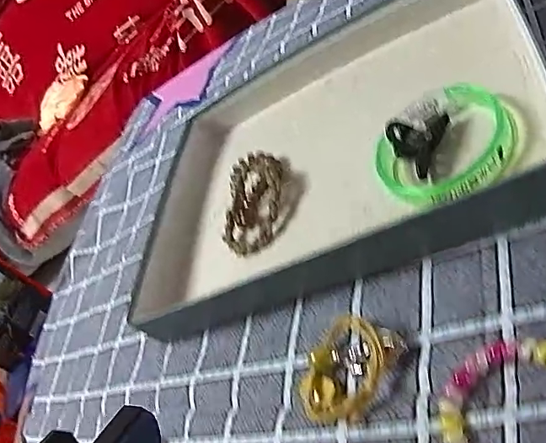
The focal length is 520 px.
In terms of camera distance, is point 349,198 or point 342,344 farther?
point 349,198

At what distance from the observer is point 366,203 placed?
0.945ft

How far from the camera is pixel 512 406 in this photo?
0.564 ft

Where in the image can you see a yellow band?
(349, 372)

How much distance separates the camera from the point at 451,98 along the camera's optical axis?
276mm

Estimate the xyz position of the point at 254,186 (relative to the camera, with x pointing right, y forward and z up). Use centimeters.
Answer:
(-1.2, 33.9, 2.3)

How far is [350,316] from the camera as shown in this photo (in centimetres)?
23.6

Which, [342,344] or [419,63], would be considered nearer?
[342,344]

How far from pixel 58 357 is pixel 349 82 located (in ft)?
1.239

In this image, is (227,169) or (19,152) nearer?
(227,169)

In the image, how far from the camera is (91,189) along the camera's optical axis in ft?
5.062

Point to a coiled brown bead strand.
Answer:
(259, 203)

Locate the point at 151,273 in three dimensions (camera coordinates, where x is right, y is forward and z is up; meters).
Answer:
(-0.089, 0.369, -0.036)

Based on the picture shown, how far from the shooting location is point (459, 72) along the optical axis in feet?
0.986

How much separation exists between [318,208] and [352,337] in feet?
0.311

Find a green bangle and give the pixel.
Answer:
(449, 153)

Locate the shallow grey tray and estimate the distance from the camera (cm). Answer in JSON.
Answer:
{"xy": [334, 173], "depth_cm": 32.2}

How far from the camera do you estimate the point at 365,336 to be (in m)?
0.224

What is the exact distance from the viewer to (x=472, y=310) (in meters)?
0.209

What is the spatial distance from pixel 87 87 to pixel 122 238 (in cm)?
145.8

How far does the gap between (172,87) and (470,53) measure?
468 millimetres

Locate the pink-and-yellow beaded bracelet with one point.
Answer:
(520, 422)
